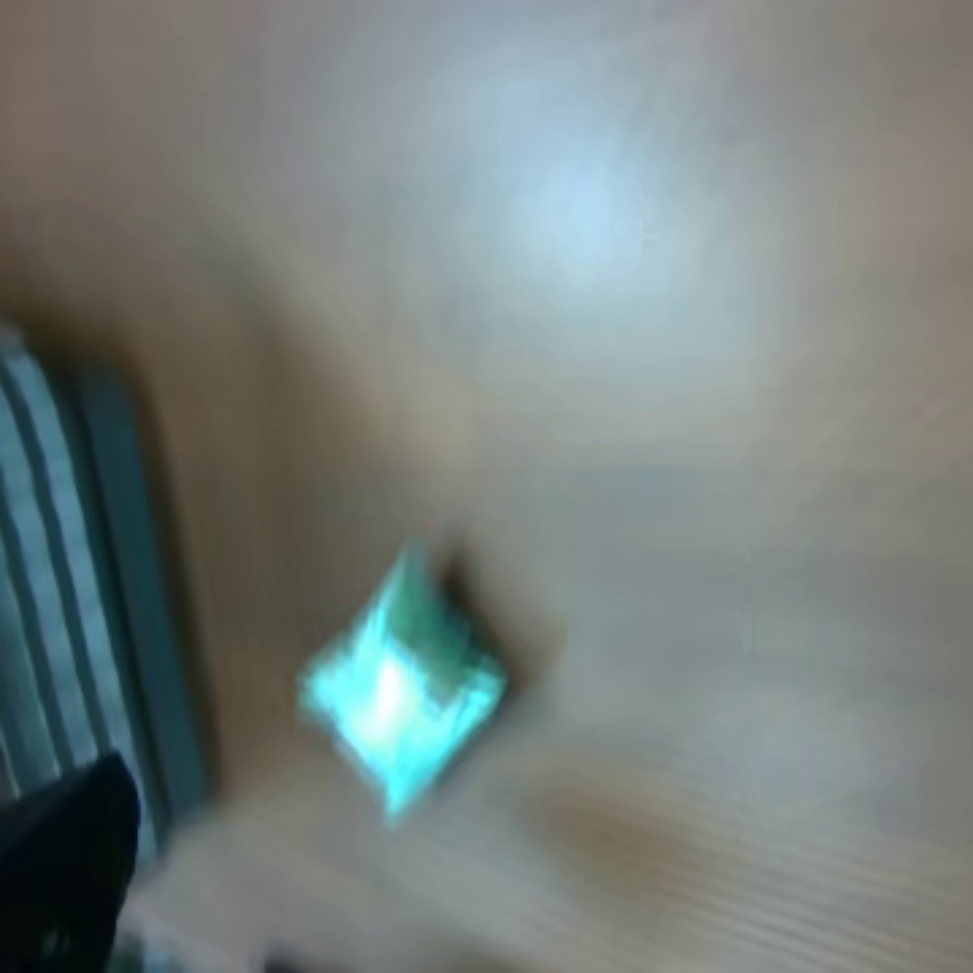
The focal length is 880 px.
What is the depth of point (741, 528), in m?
0.31
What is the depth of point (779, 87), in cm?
26.5
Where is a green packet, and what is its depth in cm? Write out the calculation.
Position in the image: (401, 687)
Endpoints: (344, 635), (466, 742)
Apparent size = sqrt((466 - 344)^2 + (742 - 635)^2) = 162 px
Physical size ≈ 7.5 cm
Distance = focal length * physical size / apparent size = 880 * 7.5 / 162 = 40.7 cm
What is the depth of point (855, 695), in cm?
29.5
